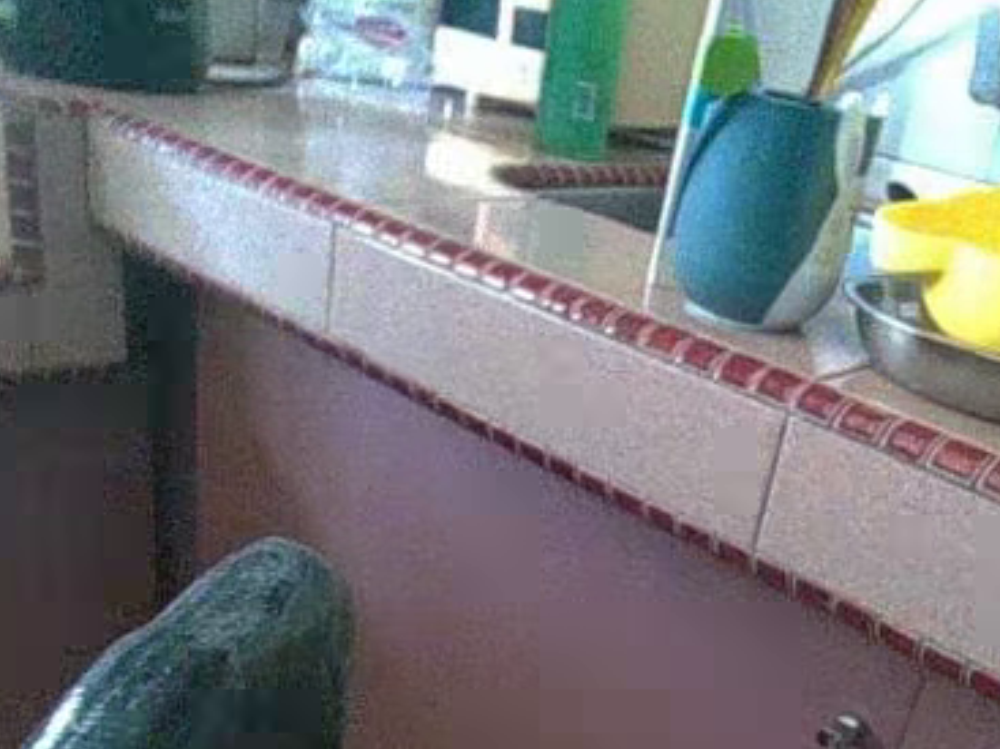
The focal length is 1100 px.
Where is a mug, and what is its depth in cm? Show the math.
Position in the image: (775, 170)
Edges: (742, 324), (788, 94)
Span in the image = sqrt((788 - 742)^2 + (324 - 94)^2) = 235 px
Actual span: about 9.5 cm
Distance = focal length * actual span / span in the image = 1100 * 9.5 / 235 = 44.5 cm
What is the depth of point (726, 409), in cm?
44.3
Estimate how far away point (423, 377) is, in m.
0.557
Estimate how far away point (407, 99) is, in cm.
101.1
